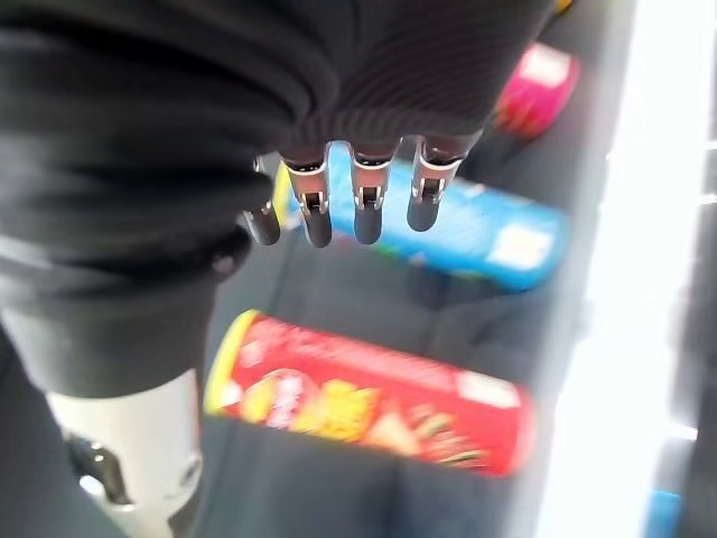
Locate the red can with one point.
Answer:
[370, 392]

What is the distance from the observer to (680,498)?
0.571 feet

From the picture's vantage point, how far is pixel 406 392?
0.22 meters

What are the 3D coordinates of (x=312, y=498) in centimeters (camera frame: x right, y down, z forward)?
(-3.4, 24.3, 41.1)

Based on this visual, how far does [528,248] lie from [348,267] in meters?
0.22

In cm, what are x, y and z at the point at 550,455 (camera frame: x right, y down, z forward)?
(11.7, 9.5, 20.1)

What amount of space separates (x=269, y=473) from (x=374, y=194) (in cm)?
38.2

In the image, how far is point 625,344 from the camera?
7.09 inches

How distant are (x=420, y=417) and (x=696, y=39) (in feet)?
0.86

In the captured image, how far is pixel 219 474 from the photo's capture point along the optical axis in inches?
16.04

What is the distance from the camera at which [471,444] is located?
218 mm

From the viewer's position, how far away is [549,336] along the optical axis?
233 millimetres

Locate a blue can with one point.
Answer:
[482, 241]

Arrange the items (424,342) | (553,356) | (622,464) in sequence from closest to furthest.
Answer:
(622,464) < (553,356) < (424,342)

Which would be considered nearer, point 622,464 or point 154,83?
point 154,83

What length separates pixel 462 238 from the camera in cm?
24.8

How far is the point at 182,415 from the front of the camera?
6.7cm

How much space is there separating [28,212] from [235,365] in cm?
17.6

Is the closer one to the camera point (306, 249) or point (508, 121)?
point (508, 121)
